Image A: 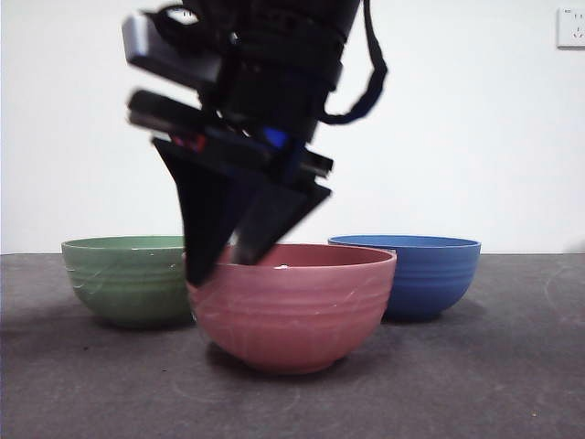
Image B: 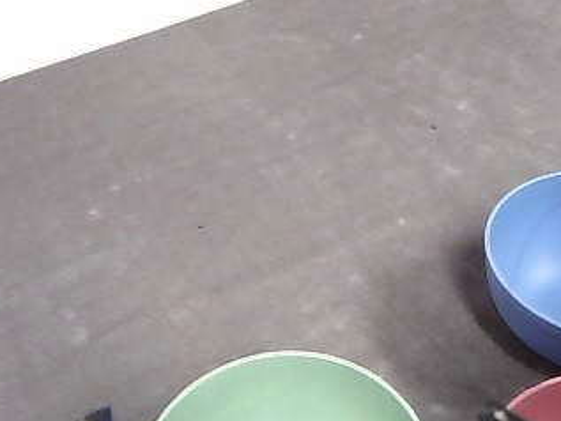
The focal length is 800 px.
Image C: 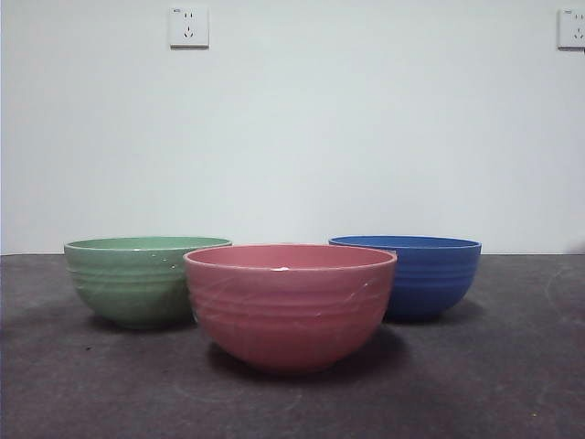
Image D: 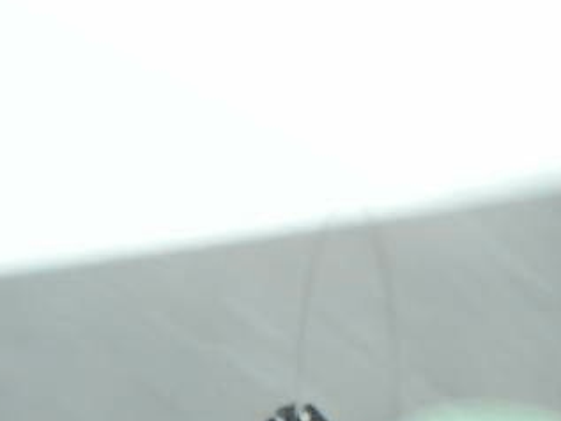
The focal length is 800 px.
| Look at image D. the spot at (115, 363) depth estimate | 64.5 centimetres. |
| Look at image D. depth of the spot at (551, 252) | 76.1 centimetres. |
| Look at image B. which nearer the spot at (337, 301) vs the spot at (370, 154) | The spot at (337, 301). |
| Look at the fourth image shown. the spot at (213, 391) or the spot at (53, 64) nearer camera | The spot at (213, 391). |
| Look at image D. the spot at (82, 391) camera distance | 61.1 centimetres. |
